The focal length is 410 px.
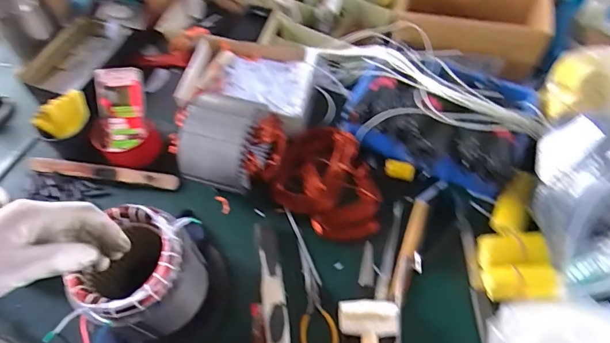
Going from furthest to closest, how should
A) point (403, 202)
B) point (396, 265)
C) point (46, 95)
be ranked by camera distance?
point (46, 95) > point (403, 202) > point (396, 265)

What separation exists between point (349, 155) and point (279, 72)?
0.257 m

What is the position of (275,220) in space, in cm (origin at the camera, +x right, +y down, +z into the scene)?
(-5.1, 8.5, 72.0)

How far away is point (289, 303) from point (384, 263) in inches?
6.55

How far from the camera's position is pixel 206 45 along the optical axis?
0.885 metres

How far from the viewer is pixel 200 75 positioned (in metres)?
0.856

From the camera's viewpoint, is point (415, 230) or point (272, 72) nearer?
point (415, 230)

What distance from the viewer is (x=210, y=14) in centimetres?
96.6

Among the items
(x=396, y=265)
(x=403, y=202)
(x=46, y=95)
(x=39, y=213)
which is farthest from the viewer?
(x=46, y=95)

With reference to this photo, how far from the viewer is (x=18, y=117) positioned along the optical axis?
888 mm

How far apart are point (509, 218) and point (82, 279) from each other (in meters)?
0.641

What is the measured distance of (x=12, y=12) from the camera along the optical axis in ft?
2.777

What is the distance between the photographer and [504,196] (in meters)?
0.698

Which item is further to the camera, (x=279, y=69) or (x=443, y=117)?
(x=279, y=69)

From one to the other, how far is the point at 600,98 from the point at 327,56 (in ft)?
1.641

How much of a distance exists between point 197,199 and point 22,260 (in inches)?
17.17

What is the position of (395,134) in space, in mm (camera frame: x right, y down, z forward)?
(148, -60, 668)

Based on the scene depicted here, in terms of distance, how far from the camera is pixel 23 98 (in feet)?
2.844

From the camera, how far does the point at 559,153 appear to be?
614mm

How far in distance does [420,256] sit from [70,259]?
1.638 ft

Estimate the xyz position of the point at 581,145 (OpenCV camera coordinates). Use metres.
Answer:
(0.402, -0.037, 0.596)

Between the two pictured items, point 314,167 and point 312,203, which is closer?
point 312,203

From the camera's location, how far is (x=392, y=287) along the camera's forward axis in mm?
635
